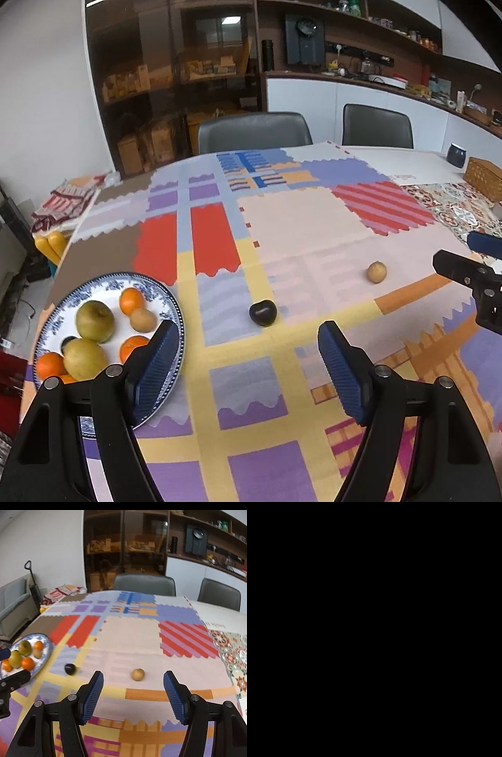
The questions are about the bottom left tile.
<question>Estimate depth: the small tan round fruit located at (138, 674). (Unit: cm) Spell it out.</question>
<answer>twenty-four centimetres</answer>
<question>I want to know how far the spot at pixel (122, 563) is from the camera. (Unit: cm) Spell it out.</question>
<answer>one hundred eleven centimetres</answer>
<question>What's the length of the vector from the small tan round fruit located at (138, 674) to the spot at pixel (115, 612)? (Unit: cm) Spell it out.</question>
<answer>thirty-one centimetres</answer>
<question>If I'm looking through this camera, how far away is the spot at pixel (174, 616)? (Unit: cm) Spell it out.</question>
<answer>forty-six centimetres</answer>
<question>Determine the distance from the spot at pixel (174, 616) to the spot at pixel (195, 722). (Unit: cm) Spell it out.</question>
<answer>forty-six centimetres</answer>
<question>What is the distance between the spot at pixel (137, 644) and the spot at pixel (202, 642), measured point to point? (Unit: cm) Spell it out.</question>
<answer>twenty-one centimetres</answer>
